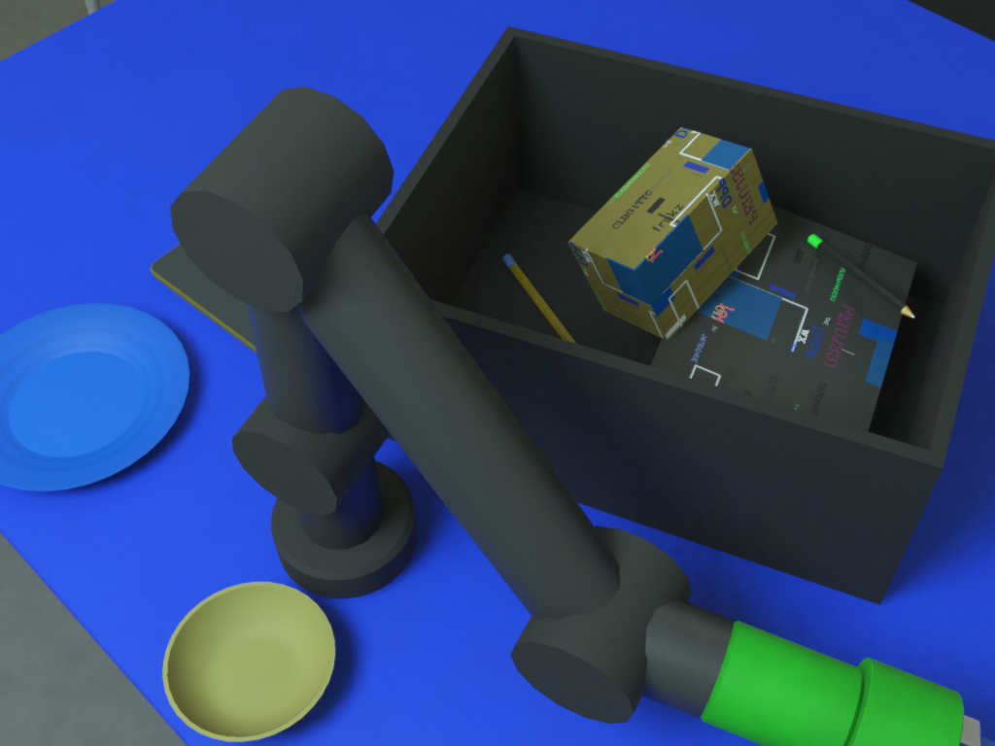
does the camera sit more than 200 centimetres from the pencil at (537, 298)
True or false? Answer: False.
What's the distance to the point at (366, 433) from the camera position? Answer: 76.6 centimetres.
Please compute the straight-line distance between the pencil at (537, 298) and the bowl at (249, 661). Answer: 37.7 centimetres.
